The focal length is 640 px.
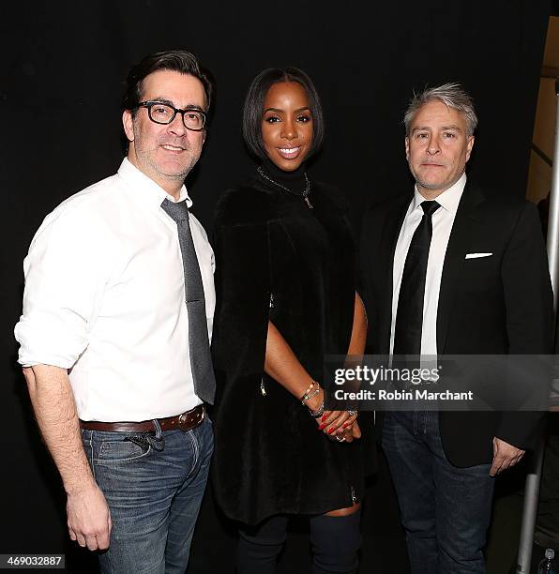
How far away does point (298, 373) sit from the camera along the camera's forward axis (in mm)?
1875

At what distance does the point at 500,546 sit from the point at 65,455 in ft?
7.02

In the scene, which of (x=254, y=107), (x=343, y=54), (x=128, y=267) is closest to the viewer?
(x=128, y=267)

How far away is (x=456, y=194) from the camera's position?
2039mm

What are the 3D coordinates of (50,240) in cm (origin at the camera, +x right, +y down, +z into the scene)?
(-54, -11, 149)

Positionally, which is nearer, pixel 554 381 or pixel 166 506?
pixel 166 506

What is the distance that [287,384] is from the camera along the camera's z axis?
74.2 inches

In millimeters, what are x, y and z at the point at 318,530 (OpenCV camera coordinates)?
(123, 769, 2014)

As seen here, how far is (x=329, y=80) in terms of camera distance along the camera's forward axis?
2.38 metres

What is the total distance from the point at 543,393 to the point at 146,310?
126 cm

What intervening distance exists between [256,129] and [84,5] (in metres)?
0.76

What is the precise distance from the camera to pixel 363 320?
2.11 metres

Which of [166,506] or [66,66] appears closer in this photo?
[166,506]

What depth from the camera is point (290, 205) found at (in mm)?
1922

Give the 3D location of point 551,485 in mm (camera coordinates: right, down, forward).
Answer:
(1324, 964, 3100)

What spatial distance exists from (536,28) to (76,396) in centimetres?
216

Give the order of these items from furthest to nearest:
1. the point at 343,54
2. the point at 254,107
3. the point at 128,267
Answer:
the point at 343,54, the point at 254,107, the point at 128,267

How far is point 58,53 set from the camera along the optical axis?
2.13 meters

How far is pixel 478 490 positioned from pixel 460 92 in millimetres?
1258

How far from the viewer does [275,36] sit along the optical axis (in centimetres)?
230

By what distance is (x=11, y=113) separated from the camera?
7.00 ft

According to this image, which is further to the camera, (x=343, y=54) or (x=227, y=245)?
(x=343, y=54)

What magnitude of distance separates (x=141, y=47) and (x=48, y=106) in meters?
0.37
